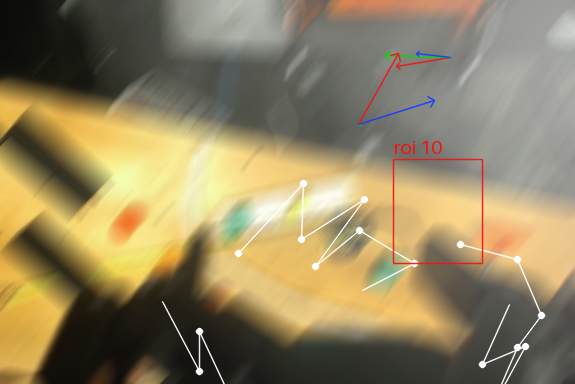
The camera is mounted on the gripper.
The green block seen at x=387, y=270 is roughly 43 millimeters across.
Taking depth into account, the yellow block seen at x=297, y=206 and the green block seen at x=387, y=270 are 180 millimeters apart.
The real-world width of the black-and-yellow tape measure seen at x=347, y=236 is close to 62 millimeters.
